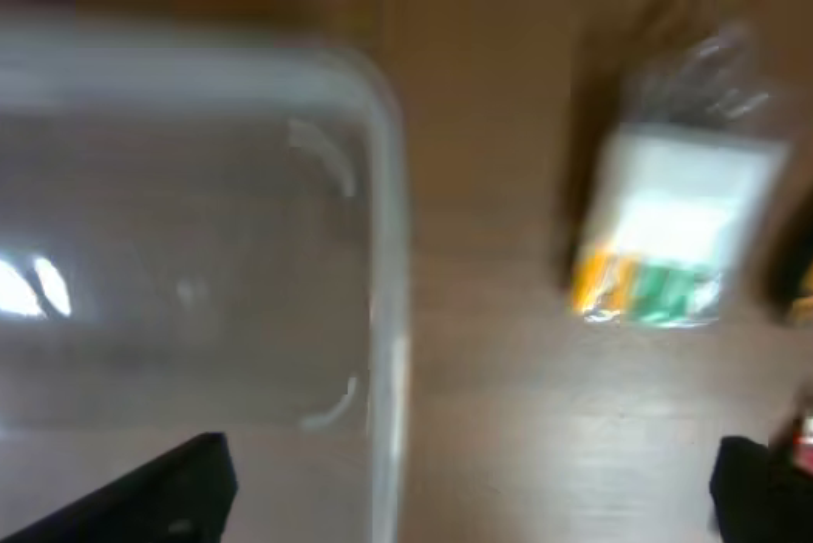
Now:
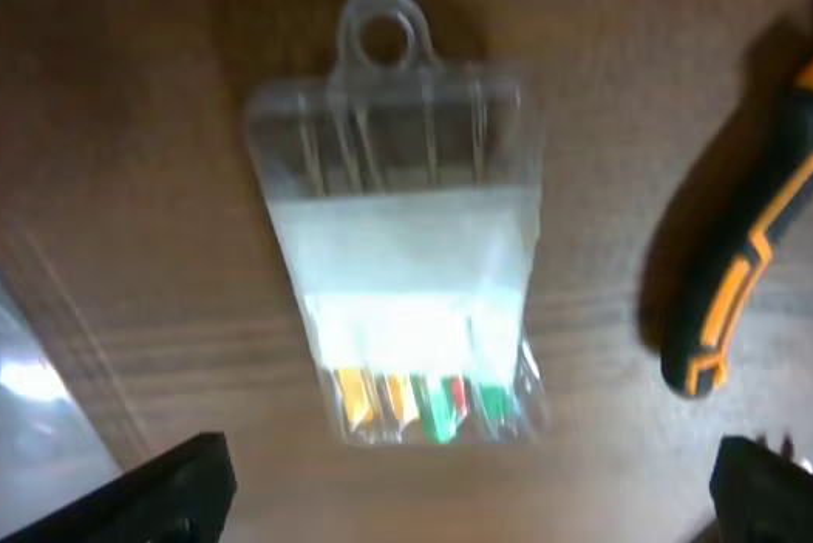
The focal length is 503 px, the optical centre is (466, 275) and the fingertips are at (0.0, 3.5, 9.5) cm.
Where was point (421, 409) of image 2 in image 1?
[650, 292]
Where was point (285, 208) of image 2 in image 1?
[645, 128]
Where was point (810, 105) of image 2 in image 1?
out of view
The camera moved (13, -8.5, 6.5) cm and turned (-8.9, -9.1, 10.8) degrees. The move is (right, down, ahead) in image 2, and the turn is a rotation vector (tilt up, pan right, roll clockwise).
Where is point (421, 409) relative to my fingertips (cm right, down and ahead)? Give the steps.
Match in image 1: (650, 292)
Lens distortion: small
Corrected for the turn = (650, 292) rotated by (8.9, 9.1, -10.8) degrees = (742, 166)
Disparity in x = 742 − 421 = 321 px
Pixels from centre = 742 − 466 = 276 px
Depth = (focal length × move right − pixels from centre × move ahead) ÷ disparity = (503 × 13 − 276 × 6.5) ÷ 321 = (6539 − 1794) ÷ 321 = 4745 ÷ 321 = 14.8 cm
Right of the camera = (x − centre x) × depth ÷ focal length = (421 − 466) × 14.8 ÷ 503 = -1.3 cm
Down from the camera = (y − centre y) × depth ÷ focal length = (409 − 275) × 14.8 ÷ 503 = 3.9 cm
From the fingertips = (right, down, depth) − fingertips = (-1.3, 3.9, 14.8) − (0.0, 3.5, 9.5) = (-1.3, 0.4, 5.3) cm
Between the fingers? no
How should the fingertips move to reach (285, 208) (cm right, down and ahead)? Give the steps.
Match in image 1: (645, 128)
Lens distortion: small
Corrected for the turn = (645, 128) rotated by (8.9, 9.1, -10.8) degrees = (713, -20)
Disparity in x = 713 − 285 = 428 px
Pixels from centre = 713 − 466 = 247 px
Depth = (focal length × move right − pixels from centre × move ahead) ÷ disparity = (503 × 13 − 247 × 6.5) ÷ 428 = (6539 − 1605.5) ÷ 428 = 4933.5 ÷ 428 = 11.5 cm
Right of the camera = (x − centre x) × depth ÷ focal length = (285 − 466) × 11.5 ÷ 503 = -4.1 cm
Down from the camera = (y − centre y) × depth ÷ focal length = (208 − 275) × 11.5 ÷ 503 = -1.5 cm
From the fingertips = (right, down, depth) − fingertips = (-4.1, -1.5, 11.5) − (0.0, 3.5, 9.5) = (-4.1, -5.0, 2.0) cm
Between the fingers? no
